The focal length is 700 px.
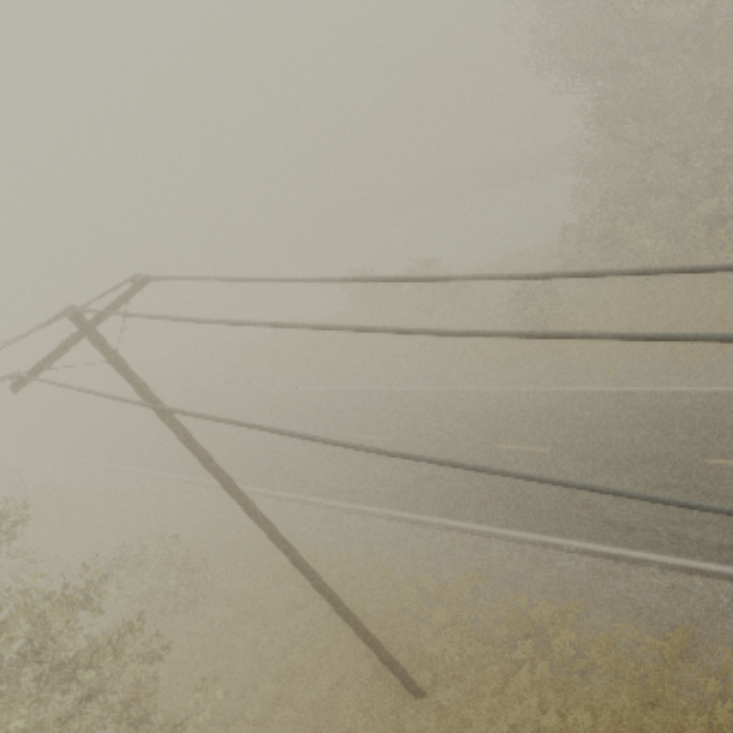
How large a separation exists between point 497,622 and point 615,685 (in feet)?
12.1

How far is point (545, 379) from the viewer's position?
27.5m

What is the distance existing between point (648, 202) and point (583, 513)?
1222 centimetres

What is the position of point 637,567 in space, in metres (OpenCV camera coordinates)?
(7.03, 5.19, 17.53)

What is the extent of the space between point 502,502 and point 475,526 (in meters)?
1.15

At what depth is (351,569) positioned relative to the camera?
73.7ft

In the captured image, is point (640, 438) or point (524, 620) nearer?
point (524, 620)

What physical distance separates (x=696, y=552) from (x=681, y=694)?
12.4 feet

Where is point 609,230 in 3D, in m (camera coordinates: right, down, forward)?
(10.26, -5.70, 28.52)

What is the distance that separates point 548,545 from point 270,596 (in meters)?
9.33

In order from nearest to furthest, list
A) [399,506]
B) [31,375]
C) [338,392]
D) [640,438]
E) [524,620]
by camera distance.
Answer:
[31,375], [524,620], [640,438], [399,506], [338,392]

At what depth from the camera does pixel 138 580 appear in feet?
80.0

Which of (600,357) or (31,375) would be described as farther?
(600,357)

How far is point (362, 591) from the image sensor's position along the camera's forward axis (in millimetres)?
21508

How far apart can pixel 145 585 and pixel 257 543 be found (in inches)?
167

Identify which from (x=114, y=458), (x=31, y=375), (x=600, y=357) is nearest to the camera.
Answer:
(x=31, y=375)

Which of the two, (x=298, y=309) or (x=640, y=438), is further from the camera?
(x=298, y=309)

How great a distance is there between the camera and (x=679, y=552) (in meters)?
17.1
